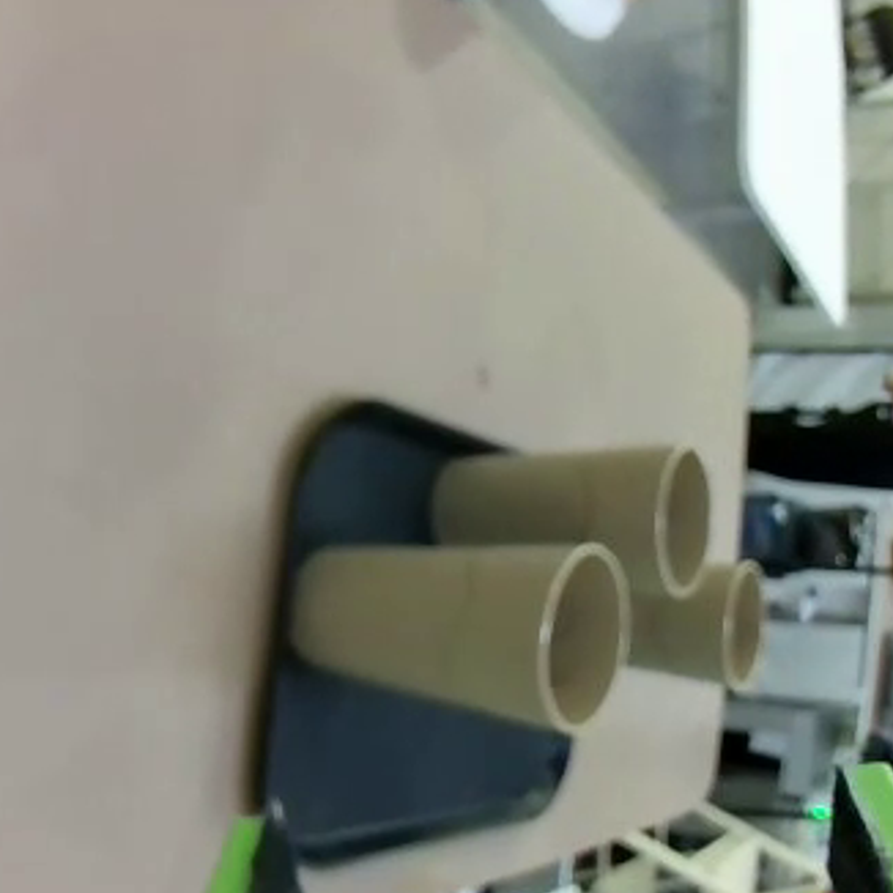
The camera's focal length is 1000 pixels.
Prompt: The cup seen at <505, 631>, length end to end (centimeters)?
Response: 17.2 centimetres

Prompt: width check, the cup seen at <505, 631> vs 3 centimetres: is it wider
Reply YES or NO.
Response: YES

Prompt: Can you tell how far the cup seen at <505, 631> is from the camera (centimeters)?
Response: 43.7 centimetres

